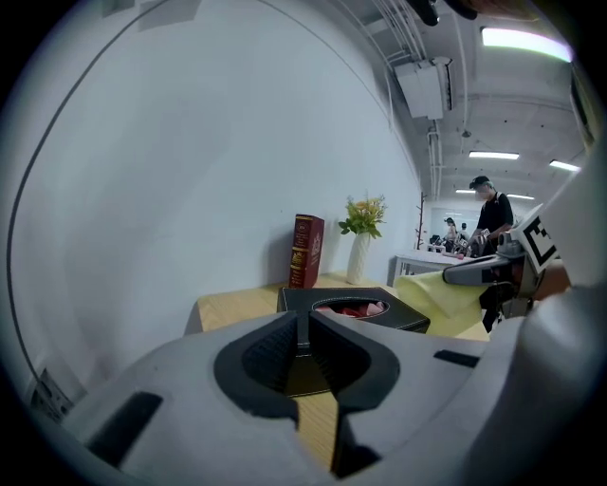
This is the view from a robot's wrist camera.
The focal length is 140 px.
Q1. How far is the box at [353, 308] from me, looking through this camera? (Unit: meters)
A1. 0.204 m

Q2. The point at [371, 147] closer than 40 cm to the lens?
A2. nope

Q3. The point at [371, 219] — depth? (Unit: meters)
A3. 0.479 m

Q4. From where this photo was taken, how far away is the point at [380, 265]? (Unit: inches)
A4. 44.2 in

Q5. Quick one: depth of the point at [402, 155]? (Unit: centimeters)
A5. 147.9 cm

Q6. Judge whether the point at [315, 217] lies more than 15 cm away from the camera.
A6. yep

